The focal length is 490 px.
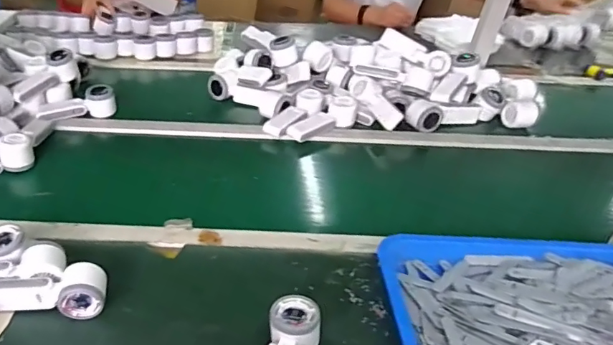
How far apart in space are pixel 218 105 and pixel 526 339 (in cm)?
75.2

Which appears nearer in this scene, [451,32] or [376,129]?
[376,129]

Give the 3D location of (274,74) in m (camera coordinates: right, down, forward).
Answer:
(-0.078, -0.214, 1.113)

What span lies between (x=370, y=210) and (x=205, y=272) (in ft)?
3.73

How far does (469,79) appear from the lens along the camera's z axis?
46.56 inches

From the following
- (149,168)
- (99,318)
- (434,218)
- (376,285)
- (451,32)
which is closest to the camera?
(99,318)

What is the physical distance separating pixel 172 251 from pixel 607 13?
1.48m

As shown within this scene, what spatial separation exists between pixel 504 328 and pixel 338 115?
561 mm

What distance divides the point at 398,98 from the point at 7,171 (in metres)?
0.80

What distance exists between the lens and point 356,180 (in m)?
1.69

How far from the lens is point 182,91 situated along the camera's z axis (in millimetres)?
1272

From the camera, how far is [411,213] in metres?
1.75

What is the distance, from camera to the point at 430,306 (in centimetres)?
64.3

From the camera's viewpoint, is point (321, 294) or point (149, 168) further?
point (149, 168)

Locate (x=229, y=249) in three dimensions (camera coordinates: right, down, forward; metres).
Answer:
(-0.116, 0.115, 0.710)

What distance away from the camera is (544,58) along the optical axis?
1.64 m

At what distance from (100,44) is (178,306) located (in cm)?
87.5

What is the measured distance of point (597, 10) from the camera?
1.62 m

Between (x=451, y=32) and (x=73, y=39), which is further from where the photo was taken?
(x=451, y=32)

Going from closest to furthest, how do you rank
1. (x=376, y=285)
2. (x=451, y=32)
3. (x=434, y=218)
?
(x=376, y=285) < (x=451, y=32) < (x=434, y=218)

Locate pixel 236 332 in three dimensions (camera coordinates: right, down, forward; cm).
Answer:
(-8.9, 20.4, 59.6)

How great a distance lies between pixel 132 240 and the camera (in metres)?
0.70

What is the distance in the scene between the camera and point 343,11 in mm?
1914
